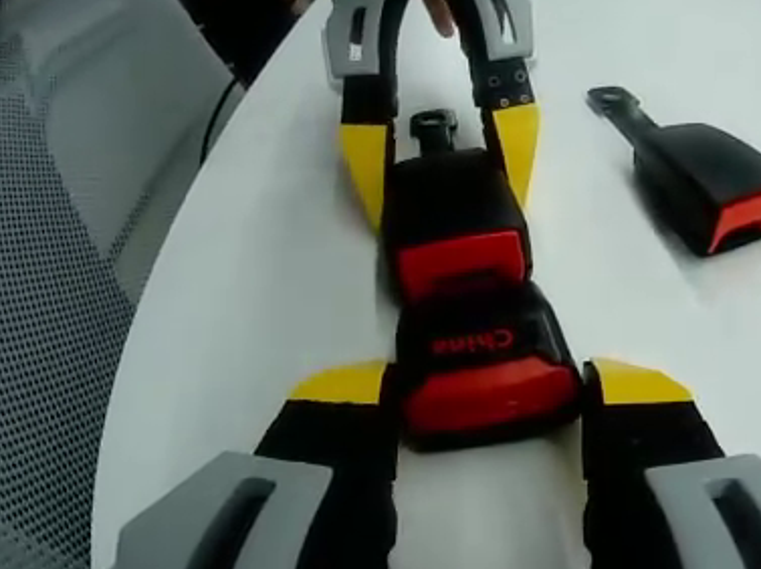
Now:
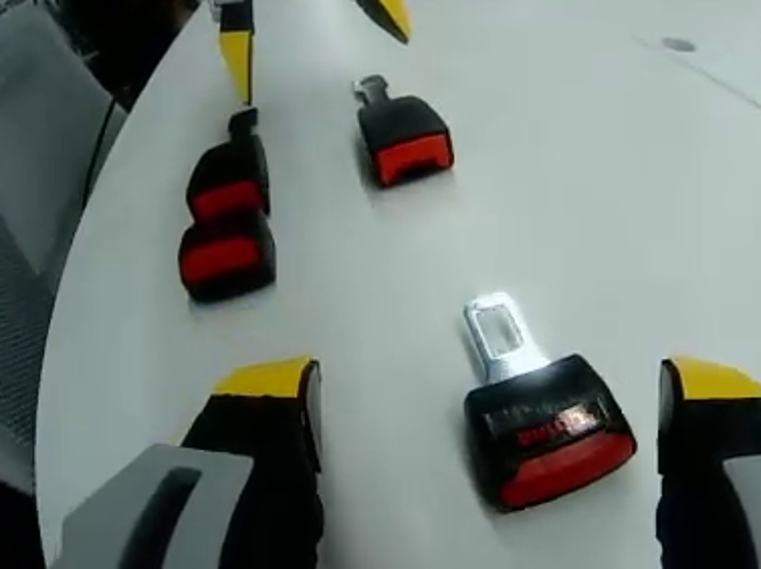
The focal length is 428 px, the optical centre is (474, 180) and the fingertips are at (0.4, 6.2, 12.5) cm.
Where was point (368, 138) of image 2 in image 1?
[692, 180]
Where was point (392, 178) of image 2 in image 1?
[719, 242]
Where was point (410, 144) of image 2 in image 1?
[756, 201]
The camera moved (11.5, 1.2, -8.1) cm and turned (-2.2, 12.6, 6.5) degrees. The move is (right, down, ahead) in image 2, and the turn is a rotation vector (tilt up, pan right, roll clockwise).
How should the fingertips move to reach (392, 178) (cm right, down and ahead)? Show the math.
In image 1: (719, 242)
Lens distortion: too large to triangulate
Estimated depth ~ 25.0 cm
Right of the camera = (x - centre x) * depth / focal length = (392 - 474) * 25.0 / 428 = -4.8 cm
Down from the camera = (y - centre y) * depth / focal length = (178 - 180) * 25.0 / 428 = -0.1 cm
Offset = (right, down, depth) - fingertips = (-4.8, -0.1, 25.0) - (0.4, 6.2, 12.5) = (-5.2, -6.3, 12.5) cm
Is that point where the fingertips would close? no
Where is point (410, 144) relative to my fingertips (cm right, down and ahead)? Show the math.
In image 1: (756, 201)
Lens distortion: too large to triangulate
Estimated depth ~ 24.5 cm
Right of the camera = (x - centre x) * depth / focal length = (410 - 474) * 24.5 / 428 = -3.7 cm
Down from the camera = (y - centre y) * depth / focal length = (144 - 180) * 24.5 / 428 = -2.1 cm
Offset = (right, down, depth) - fingertips = (-3.7, -2.1, 24.5) - (0.4, 6.2, 12.5) = (-4.1, -8.3, 12.0) cm
Is that point where the fingertips would close? no
